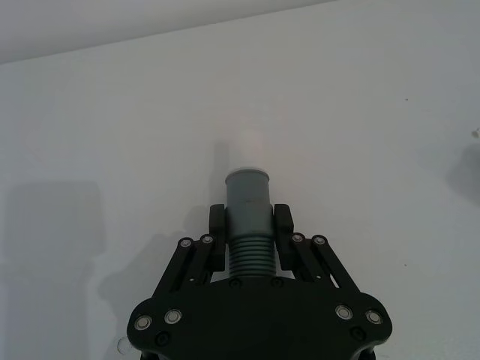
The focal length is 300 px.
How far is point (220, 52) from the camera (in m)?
0.260
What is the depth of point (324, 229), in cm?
18.0
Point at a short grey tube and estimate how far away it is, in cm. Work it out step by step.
Location: (249, 206)
Edge pixels: (228, 223), (271, 221)
Apparent size = √((271 - 228)² + (223 - 221)²) = 43 px
True size ≈ 2.3 cm
Distance from the camera = focal length · true size / apparent size = 300 · 2.3 / 43 = 16.0 cm
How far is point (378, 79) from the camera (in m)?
0.239
